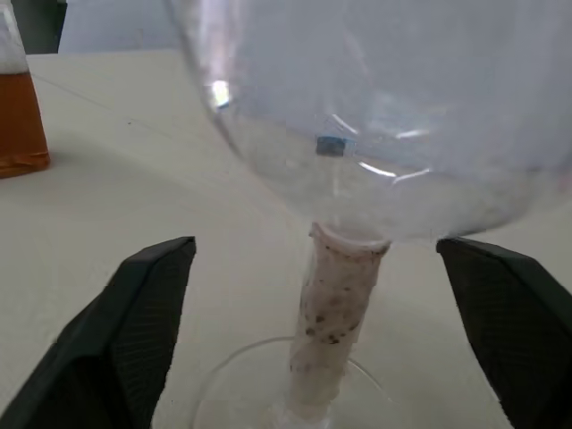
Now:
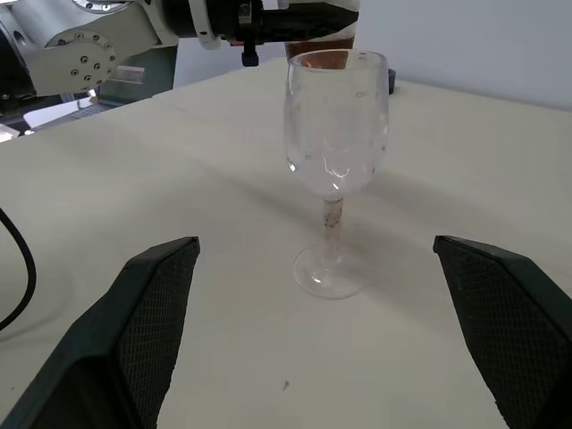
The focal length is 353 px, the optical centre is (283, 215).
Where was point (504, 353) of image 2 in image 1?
on the gripper
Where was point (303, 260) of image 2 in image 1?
[229, 390]
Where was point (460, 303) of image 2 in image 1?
on the gripper
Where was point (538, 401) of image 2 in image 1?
on the gripper
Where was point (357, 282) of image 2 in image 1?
out of view
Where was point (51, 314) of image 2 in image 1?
out of view
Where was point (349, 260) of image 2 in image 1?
[347, 387]
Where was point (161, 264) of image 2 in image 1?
on the gripper
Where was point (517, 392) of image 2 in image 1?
on the gripper
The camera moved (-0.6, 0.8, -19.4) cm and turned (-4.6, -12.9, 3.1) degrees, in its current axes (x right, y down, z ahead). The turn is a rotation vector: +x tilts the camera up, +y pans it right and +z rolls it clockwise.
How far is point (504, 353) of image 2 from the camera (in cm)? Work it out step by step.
In image 1: it moves with the camera, so can't triangulate
Estimated depth ≈ 7.2 cm
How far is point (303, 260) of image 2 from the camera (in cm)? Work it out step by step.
In image 1: (229, 390)
Lens distortion: small
Without the rotation = (229, 390) rotated by (4.6, 12.9, -3.1) degrees = (318, 355)
Parallax in y = 355 - 260 = 95 px
Pixels from centre = 355 - 215 = 140 px
Depth = (focal length · move down - pixels from centre · move ahead) / parallax = (353 · 0.8 - 140 · (-19.4)) / 95 = (282.4 - (-2716)) / 95 = 2998.4 / 95 = 31.6 cm
